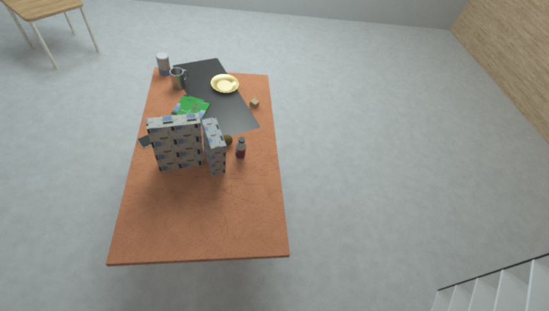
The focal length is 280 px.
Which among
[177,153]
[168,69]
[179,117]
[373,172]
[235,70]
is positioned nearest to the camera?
[179,117]

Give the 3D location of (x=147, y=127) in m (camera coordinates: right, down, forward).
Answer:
(-0.472, -0.105, 1.042)

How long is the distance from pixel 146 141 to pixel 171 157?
22.7 centimetres

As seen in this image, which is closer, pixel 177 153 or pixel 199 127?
pixel 199 127

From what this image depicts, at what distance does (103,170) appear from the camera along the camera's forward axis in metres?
1.935

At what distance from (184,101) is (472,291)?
2169 mm

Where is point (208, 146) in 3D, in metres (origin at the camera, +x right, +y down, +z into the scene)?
(-0.276, -0.039, 1.176)

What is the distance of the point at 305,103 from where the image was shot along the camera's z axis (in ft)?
8.742

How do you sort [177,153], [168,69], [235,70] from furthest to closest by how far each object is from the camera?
[235,70] > [168,69] > [177,153]

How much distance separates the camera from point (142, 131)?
1.384 m

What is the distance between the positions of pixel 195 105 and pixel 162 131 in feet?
1.605

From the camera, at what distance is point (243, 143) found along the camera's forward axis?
128.4cm

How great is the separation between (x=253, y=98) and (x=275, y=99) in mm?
1067

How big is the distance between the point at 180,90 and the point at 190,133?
0.579m

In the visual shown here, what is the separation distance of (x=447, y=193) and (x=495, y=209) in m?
0.397

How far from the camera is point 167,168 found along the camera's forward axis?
4.146 feet

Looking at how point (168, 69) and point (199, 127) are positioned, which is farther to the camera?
point (168, 69)

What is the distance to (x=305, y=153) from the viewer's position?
7.544 feet

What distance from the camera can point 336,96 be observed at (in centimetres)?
279.3

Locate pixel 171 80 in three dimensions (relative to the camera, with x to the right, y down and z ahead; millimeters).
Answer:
(-565, -415, 1539)

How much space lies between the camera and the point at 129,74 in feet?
8.284

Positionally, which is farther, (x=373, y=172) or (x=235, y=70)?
(x=235, y=70)

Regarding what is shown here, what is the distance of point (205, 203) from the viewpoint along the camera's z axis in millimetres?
1213
